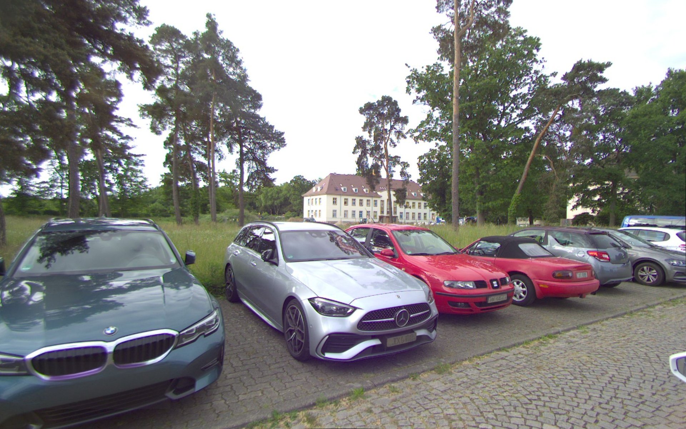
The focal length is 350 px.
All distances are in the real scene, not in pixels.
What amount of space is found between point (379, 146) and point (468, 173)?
16848 millimetres

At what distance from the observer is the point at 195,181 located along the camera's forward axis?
52.7 meters

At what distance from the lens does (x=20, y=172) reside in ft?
28.0

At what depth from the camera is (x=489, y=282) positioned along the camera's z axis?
5.33 metres

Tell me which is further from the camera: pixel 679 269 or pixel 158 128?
pixel 158 128

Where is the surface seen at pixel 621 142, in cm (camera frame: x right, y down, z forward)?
(3749, -978, 4784)

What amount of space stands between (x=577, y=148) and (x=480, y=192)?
12.1 m

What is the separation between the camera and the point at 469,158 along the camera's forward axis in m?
44.3

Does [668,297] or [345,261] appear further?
[668,297]

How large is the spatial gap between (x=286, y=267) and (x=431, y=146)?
2891 inches

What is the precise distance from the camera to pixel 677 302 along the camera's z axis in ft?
24.0

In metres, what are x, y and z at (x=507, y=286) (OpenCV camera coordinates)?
(2.56, 1.05, 5.56)

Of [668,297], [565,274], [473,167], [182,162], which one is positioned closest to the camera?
[565,274]

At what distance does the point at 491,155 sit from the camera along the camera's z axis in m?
50.8

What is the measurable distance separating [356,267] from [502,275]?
275cm

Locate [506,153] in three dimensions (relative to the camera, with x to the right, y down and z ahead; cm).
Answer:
(2077, -790, 4543)

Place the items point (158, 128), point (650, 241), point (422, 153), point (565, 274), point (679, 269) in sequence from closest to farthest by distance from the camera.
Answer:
1. point (565, 274)
2. point (679, 269)
3. point (650, 241)
4. point (158, 128)
5. point (422, 153)

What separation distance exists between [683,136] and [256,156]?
65367 millimetres

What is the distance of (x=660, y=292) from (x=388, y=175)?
52.4 metres

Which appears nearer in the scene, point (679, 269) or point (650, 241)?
point (679, 269)

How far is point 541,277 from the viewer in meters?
6.38

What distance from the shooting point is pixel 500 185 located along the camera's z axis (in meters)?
47.3

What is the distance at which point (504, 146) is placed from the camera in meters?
46.1
